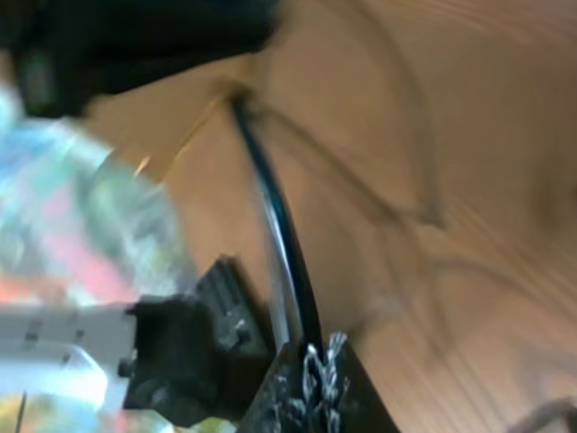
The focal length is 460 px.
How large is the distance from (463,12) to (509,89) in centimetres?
14.3

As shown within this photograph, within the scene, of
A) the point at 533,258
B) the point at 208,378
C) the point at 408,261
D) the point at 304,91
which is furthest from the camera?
the point at 304,91

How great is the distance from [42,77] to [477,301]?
1.055 feet

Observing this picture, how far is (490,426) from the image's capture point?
0.308m

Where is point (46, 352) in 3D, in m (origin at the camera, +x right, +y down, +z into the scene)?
(-0.163, 0.092, 0.315)

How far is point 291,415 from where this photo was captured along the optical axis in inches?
2.53

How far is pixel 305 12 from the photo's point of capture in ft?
2.569

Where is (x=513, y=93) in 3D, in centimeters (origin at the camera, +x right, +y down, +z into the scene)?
(20.6, -11.3, 41.4)

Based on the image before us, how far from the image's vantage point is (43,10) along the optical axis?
0.144 m

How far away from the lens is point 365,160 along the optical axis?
0.515 m

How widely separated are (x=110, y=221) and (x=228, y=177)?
0.338 m

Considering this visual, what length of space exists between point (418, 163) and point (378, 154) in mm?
57

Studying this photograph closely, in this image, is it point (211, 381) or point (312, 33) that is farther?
point (312, 33)

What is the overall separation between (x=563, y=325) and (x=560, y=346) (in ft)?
0.048

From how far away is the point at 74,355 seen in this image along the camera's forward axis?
12.59 inches

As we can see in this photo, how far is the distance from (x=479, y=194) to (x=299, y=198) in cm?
23.0

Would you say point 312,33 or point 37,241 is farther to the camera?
point 37,241

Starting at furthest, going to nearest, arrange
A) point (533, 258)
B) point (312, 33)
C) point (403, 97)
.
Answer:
point (312, 33) > point (403, 97) > point (533, 258)

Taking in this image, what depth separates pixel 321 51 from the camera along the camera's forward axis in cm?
68.8

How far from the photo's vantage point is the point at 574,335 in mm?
296

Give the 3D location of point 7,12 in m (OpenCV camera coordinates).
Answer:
(-0.083, -0.061, 0.139)

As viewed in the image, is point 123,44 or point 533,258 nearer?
point 123,44

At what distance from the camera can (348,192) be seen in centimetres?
51.0
